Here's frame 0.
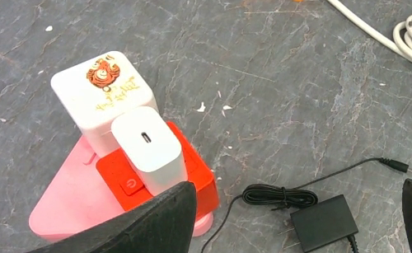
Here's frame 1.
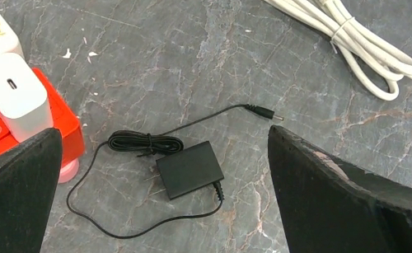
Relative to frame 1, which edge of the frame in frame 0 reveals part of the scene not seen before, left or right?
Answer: left
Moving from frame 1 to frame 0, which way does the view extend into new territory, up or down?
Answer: up
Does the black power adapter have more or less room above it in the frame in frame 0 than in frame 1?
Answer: more
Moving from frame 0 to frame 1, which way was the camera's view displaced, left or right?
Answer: right
